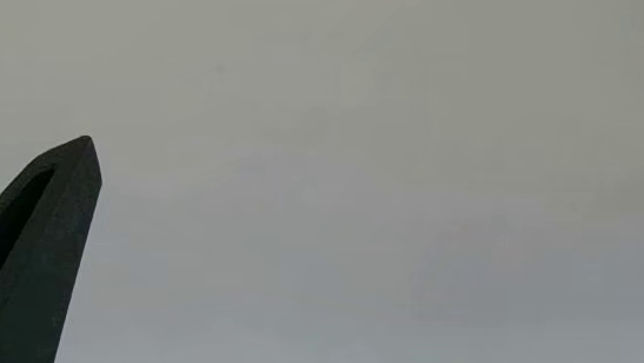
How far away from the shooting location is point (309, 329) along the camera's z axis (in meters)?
0.341

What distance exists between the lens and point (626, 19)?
58.5 cm

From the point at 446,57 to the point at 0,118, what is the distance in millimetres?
296

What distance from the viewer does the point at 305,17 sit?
57.2cm

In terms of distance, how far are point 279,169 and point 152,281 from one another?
0.342 ft

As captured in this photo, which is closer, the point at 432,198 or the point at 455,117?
the point at 432,198

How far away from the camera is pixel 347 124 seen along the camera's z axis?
0.467m

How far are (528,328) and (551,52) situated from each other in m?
0.263

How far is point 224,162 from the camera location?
1.426ft

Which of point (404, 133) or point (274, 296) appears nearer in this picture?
point (274, 296)

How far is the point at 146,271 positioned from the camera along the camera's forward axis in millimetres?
366

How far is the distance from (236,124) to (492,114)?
0.160m

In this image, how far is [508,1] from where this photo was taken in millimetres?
601

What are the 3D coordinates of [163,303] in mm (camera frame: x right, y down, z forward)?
(-74, 56, 351)

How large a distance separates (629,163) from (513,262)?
11.9cm

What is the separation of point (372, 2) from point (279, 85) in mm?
141

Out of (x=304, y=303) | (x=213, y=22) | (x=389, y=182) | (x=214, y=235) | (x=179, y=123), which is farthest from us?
(x=213, y=22)

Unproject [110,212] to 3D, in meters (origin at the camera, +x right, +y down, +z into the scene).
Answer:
(-0.111, 0.016, 0.398)

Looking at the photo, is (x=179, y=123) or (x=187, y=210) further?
(x=179, y=123)

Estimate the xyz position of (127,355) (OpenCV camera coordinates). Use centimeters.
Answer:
(-8.4, 7.5, 32.7)

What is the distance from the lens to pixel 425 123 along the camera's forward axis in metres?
0.469

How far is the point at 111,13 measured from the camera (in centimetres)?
57.2

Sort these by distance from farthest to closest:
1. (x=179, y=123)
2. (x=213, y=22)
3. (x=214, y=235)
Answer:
(x=213, y=22)
(x=179, y=123)
(x=214, y=235)
